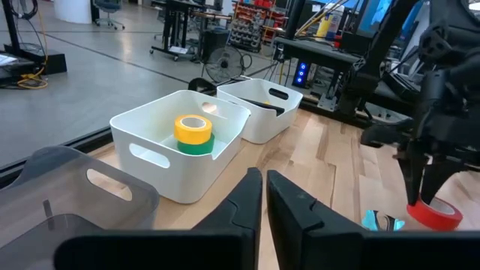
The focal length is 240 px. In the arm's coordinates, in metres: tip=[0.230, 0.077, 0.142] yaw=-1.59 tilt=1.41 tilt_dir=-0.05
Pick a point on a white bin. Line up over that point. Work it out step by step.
White bin: at (265, 124)
Where the gripper would land: below the picture
Error right in the picture: about 0.060 m
Error up in the picture: about 0.345 m
Picture right, in the arm's axes = (cos(yaw), sin(yaw)) = (cos(-1.59), sin(-1.59)) = (-0.019, -1.000)
Picture up, in the arm's axes = (-sin(yaw), cos(yaw)) = (1.000, -0.019)
Move = error right * picture right + error up * picture up = 0.060 * (-0.019, -1.000) + 0.345 * (1.000, -0.019) = (0.344, -0.067) m
New position = tip + move = (0.230, 0.077) + (0.344, -0.067) = (0.574, 0.010) m
Distance to move = sqrt(0.344^2 + (-0.067)^2) = 0.350 m
Lined up before the move (within 0.02 m)? 0.350 >= 0.02, so no
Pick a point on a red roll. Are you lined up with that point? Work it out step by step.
Red roll: at (439, 216)
Where the gripper would land: below the picture
Error right in the picture: about 0.277 m
Error up in the picture: about 0.140 m
Picture right, in the arm's axes = (cos(yaw), sin(yaw)) = (cos(-1.59), sin(-1.59)) = (-0.019, -1.000)
Picture up, in the arm's axes = (-sin(yaw), cos(yaw)) = (1.000, -0.019)
Move = error right * picture right + error up * picture up = 0.277 * (-0.019, -1.000) + 0.140 * (1.000, -0.019) = (0.135, -0.280) m
New position = tip + move = (0.230, 0.077) + (0.135, -0.280) = (0.365, -0.203) m
Distance to move = sqrt(0.135^2 + (-0.280)^2) = 0.311 m
Lined up (within 0.02 m)? 0.311 >= 0.02, so no
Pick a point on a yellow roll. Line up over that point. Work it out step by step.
Yellow roll: at (192, 131)
Where the gripper would land: below the picture
Error right in the picture: about -0.068 m
Error up in the picture: about 0.251 m
Picture right, in the arm's axes = (cos(yaw), sin(yaw)) = (cos(-1.59), sin(-1.59)) = (-0.019, -1.000)
Picture up, in the arm's axes = (-sin(yaw), cos(yaw)) = (1.000, -0.019)
Move = error right * picture right + error up * picture up = -0.068 * (-0.019, -1.000) + 0.251 * (1.000, -0.019) = (0.252, 0.063) m
New position = tip + move = (0.230, 0.077) + (0.252, 0.063) = (0.482, 0.140) m
Distance to move = sqrt(0.252^2 + 0.063^2) = 0.260 m
Lined up before the move (within 0.02 m)? 0.260 >= 0.02, so no
